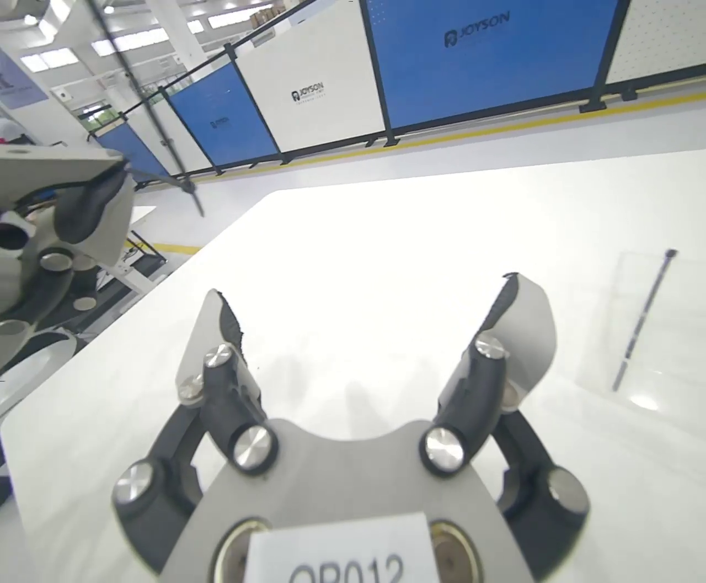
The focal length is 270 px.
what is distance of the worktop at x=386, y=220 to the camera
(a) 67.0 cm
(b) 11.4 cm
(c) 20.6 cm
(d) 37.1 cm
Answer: (d) 37.1 cm
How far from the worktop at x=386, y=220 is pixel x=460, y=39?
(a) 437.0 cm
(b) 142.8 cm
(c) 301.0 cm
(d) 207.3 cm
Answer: (d) 207.3 cm
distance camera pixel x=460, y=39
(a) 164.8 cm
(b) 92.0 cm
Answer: (a) 164.8 cm
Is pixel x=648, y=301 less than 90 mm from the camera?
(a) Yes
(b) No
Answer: (b) No
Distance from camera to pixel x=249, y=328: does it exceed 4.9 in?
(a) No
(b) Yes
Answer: (b) Yes
